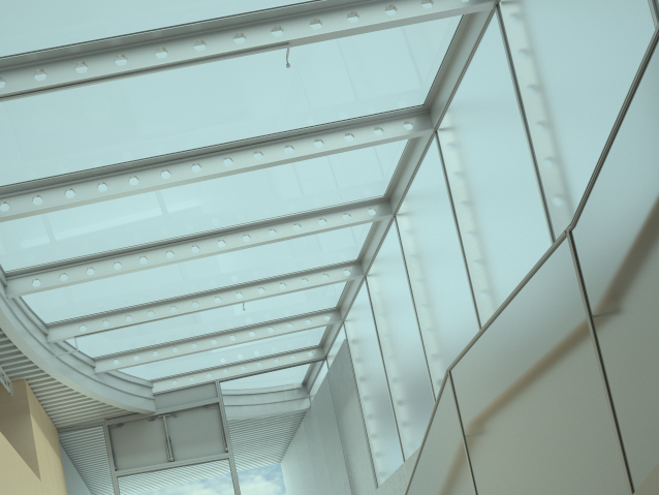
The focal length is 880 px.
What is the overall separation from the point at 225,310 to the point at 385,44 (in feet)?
17.9

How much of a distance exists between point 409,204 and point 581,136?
12.6 feet

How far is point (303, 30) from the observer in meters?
7.55

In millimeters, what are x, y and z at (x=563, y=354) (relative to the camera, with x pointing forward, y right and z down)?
(3542, 912, 411)

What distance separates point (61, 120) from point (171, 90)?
0.94m

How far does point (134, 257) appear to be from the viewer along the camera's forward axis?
33.6 feet

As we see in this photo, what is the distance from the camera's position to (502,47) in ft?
25.7

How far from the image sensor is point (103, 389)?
43.2 ft

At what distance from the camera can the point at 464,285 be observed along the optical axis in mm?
8937

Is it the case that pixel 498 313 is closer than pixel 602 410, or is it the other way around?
pixel 602 410

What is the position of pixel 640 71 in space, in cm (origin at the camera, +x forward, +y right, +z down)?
(301, 92, -48)

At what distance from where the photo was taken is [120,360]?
1320 cm

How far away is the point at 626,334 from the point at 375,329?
9128mm

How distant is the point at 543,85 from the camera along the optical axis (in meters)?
7.18

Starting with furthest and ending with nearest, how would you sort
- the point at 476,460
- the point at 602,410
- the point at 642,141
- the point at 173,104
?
the point at 173,104
the point at 476,460
the point at 602,410
the point at 642,141

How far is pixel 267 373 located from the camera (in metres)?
15.2

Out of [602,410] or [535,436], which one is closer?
[602,410]

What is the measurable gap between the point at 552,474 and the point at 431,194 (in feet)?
20.3

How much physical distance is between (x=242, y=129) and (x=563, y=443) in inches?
228

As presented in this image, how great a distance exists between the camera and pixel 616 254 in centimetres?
316

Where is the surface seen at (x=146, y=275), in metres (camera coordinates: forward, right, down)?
(10.99, -2.21, 0.31)

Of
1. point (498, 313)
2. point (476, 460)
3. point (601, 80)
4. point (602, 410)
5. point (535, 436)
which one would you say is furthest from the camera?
point (601, 80)

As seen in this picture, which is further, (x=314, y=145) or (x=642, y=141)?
(x=314, y=145)
